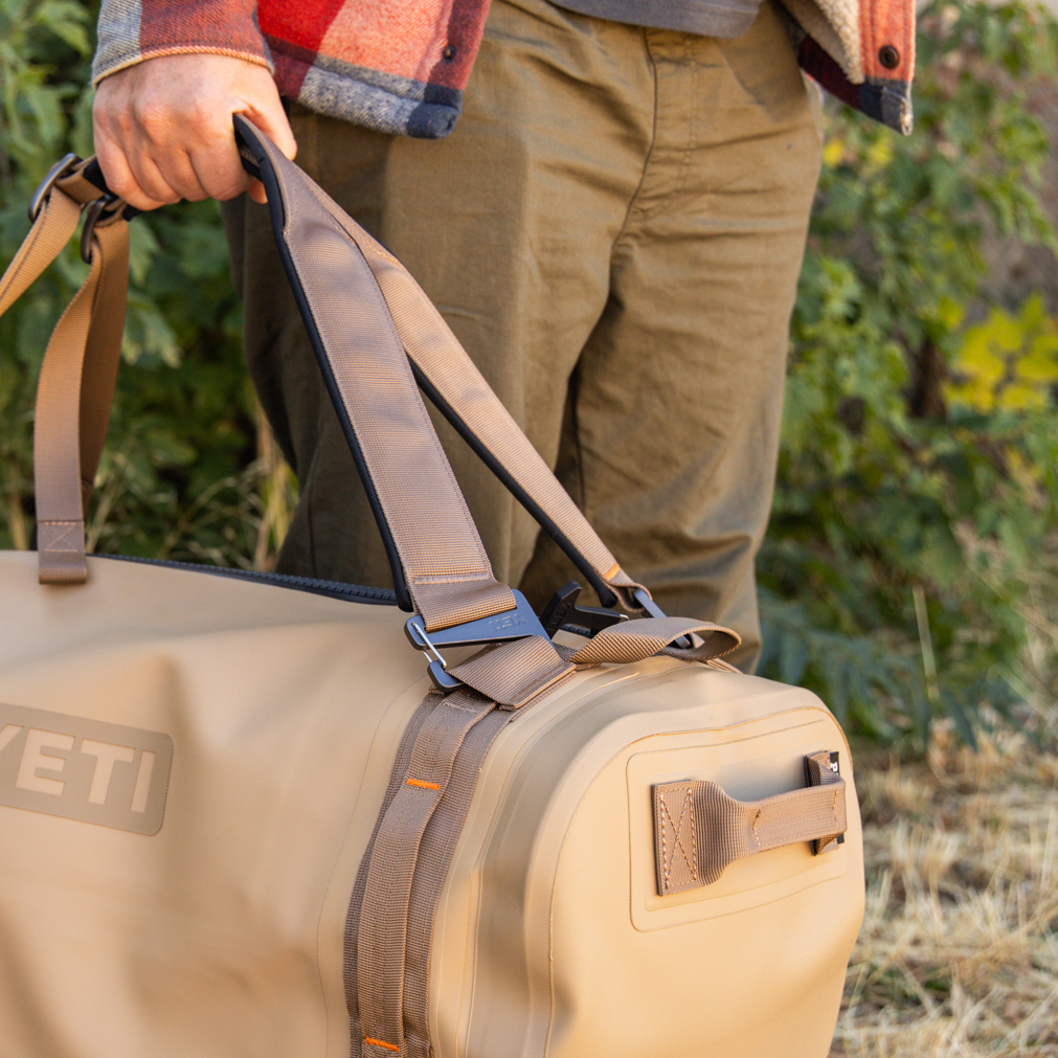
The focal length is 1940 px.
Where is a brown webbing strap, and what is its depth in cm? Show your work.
Pixel: (382, 408)
Edges: (238, 119), (471, 617)
Apparent size = √((471 - 238)² + (617 - 119)²) = 550 px
Real size ≈ 29.1 cm
Depth = focal length · real size / apparent size = 1940 · 29.1 / 550 = 102.6 cm
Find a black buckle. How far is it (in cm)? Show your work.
Pixel: (471, 637)
Edges: (419, 649), (539, 620)
Apparent size = √((539 - 419)² + (649 - 620)²) = 123 px
Real size ≈ 6.3 cm
Depth = focal length · real size / apparent size = 1940 · 6.3 / 123 = 99.4 cm
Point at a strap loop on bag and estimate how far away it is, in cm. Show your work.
Pixel: (76, 397)
Edges: (48, 581), (105, 211)
Apparent size = √((105 - 48)² + (581 - 211)²) = 374 px
Real size ≈ 23.3 cm
Depth = focal length · real size / apparent size = 1940 · 23.3 / 374 = 120.9 cm
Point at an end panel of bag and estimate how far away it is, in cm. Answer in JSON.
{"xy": [526, 924], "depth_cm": 91.9}
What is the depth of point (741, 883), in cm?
97.2
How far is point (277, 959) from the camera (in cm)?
98.0
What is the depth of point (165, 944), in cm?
100.9
